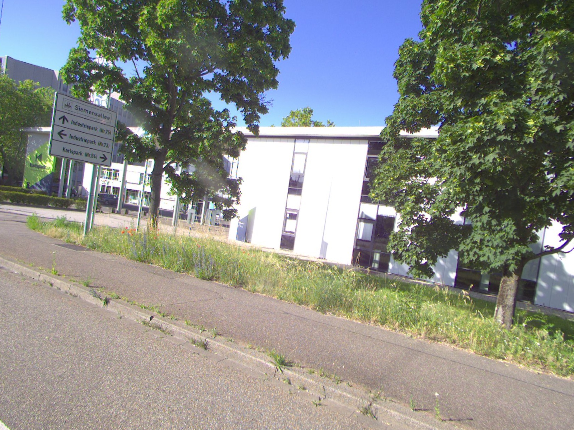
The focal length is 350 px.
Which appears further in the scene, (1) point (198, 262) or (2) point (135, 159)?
(2) point (135, 159)

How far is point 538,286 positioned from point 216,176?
16.1 meters

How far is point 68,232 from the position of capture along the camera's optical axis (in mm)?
13973

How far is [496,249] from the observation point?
6.19 meters

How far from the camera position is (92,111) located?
11229 millimetres

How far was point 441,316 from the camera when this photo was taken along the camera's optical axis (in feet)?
38.5

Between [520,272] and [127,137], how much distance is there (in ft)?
45.3

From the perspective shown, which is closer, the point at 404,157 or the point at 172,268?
the point at 172,268

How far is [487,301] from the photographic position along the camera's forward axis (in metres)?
15.2

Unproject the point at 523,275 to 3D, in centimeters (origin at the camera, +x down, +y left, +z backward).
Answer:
(133, -541, -800)

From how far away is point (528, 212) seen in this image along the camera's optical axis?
267 inches

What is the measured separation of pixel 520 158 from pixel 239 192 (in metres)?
11.4

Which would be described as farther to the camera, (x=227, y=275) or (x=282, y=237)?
(x=282, y=237)

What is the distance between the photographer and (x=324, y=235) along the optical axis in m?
23.2

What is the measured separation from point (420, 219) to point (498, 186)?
320 centimetres

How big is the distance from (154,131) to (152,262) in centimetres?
719

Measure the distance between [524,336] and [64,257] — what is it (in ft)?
42.5

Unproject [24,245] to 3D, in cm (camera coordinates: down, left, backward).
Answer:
(76, 674, -914)

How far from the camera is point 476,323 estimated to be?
37.5ft

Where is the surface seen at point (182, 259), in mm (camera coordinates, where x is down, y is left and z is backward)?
(1006, 2429, -8232)

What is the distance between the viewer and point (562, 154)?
5.45 metres

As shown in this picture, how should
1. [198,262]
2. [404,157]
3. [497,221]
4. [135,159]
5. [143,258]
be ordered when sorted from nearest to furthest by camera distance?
[497,221] → [198,262] → [143,258] → [404,157] → [135,159]

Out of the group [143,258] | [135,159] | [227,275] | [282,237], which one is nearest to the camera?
[227,275]
